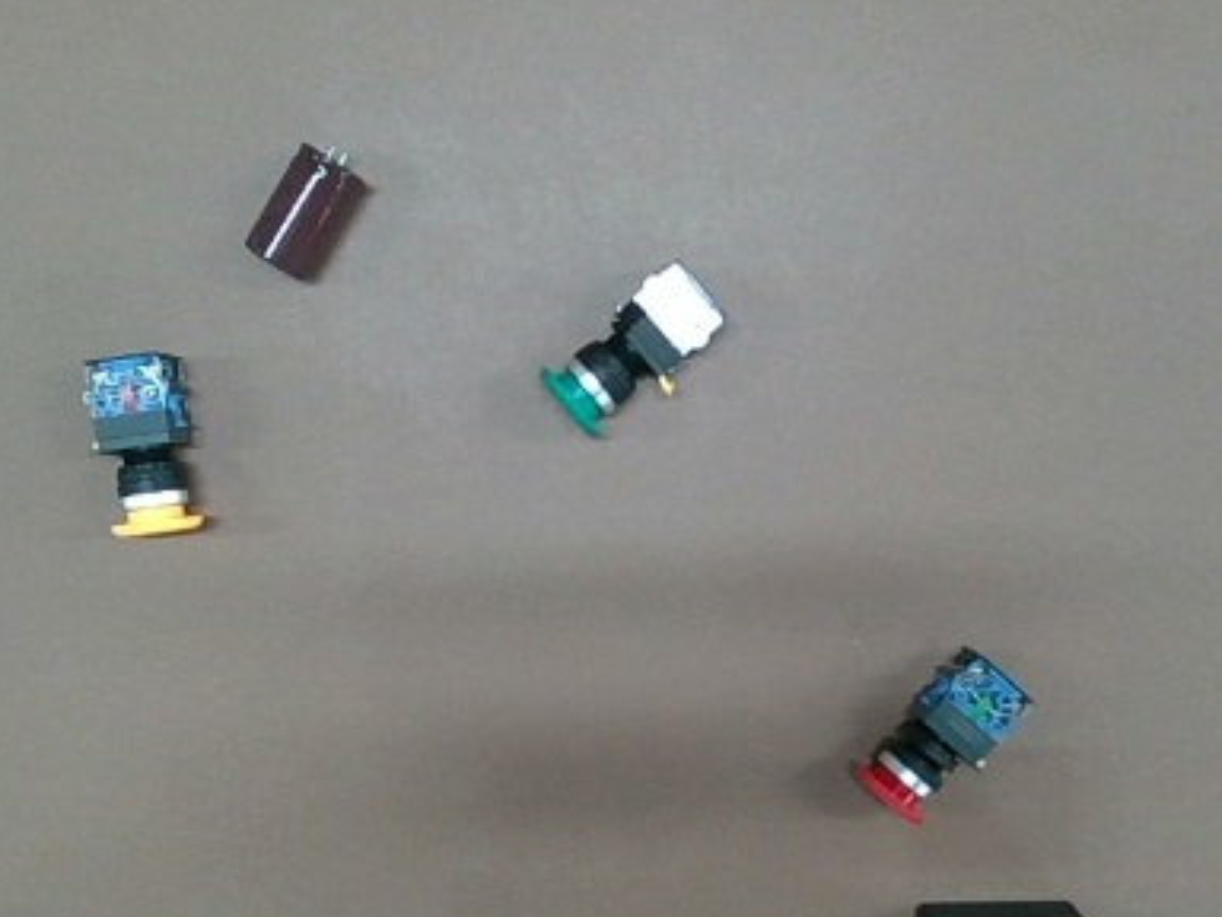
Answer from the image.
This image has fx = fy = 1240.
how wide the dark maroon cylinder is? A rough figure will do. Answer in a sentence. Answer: The breadth of the dark maroon cylinder is about 32 mm.
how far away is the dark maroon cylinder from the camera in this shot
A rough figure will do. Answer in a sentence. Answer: The camera sees the dark maroon cylinder at a depth of 517 mm.
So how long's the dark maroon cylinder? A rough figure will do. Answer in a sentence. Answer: The maximum extent of the dark maroon cylinder is roughly 55 mm.
